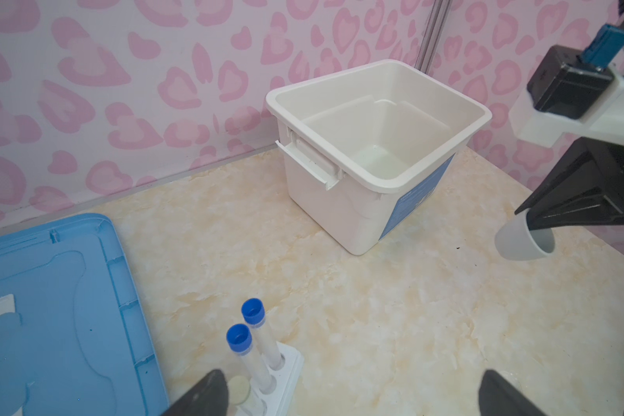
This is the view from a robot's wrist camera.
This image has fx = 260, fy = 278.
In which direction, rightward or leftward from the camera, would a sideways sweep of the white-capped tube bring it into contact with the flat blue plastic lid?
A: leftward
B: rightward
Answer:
A
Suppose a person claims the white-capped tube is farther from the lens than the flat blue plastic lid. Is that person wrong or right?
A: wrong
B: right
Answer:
A
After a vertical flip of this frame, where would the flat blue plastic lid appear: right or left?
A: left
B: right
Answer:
A
